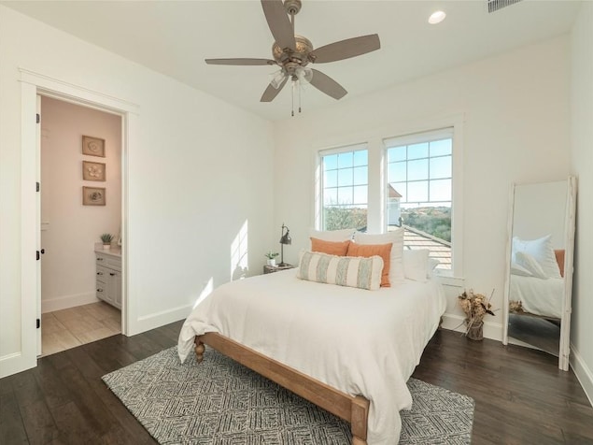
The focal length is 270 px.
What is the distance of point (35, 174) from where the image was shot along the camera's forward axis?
7.65 feet

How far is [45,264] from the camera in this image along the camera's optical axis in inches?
144

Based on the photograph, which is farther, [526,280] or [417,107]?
[417,107]

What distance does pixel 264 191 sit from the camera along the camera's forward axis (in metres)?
4.56

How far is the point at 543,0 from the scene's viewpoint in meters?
2.08

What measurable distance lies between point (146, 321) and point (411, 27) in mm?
3913

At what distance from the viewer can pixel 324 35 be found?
2.44 m

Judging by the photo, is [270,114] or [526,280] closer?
[526,280]

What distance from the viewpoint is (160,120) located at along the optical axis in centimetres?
318

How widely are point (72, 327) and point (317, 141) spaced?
12.8ft

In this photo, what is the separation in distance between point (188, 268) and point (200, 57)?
95.1 inches

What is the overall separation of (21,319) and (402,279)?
3.32m

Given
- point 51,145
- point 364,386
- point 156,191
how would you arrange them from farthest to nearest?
point 51,145, point 156,191, point 364,386

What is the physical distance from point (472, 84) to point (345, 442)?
345 cm

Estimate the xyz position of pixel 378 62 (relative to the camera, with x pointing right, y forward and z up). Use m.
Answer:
(0.87, 2.88, 1.69)

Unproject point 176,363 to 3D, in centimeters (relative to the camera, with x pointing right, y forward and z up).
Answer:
(-102, 234, -121)

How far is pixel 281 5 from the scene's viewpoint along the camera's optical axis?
1496 mm

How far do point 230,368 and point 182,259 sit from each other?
1.63 metres

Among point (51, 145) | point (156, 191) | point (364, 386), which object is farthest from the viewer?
point (51, 145)

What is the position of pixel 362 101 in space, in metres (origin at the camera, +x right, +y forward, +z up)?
(0.90, 3.67, 1.63)

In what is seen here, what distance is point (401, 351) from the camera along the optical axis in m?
1.67

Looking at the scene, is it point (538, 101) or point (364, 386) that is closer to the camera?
point (364, 386)

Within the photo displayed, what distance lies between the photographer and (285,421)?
1679 millimetres
